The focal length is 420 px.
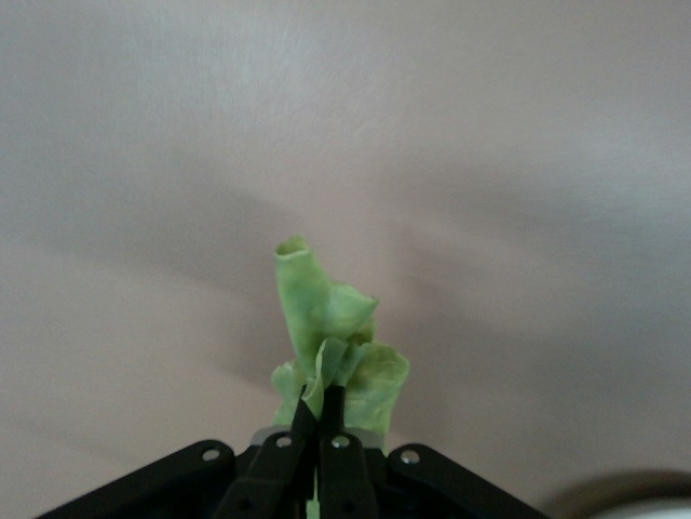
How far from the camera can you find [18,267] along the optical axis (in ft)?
0.925

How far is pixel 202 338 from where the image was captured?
0.281 meters

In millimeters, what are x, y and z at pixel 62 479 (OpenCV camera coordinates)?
(-235, 176, 339)

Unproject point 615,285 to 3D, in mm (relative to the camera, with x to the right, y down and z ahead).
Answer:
(153, 12, 238)

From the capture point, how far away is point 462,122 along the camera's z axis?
22.1 cm

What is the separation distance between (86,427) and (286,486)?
30.3 cm

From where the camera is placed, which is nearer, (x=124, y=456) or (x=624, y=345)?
(x=624, y=345)

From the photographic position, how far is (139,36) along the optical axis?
22.7cm

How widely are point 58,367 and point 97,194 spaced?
0.139 meters

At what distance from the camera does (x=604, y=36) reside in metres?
0.202

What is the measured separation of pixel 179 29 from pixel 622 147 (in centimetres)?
24.3

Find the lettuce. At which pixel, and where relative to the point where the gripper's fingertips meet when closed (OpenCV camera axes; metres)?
(329,334), offset (0.003, -0.035, -0.004)

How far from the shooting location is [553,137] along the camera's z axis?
218 mm

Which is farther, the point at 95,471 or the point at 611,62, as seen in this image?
the point at 95,471

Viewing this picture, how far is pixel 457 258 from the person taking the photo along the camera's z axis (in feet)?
0.800

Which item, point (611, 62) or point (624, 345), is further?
point (624, 345)

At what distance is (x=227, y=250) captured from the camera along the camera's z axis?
259 mm

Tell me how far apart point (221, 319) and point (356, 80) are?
16.9 cm
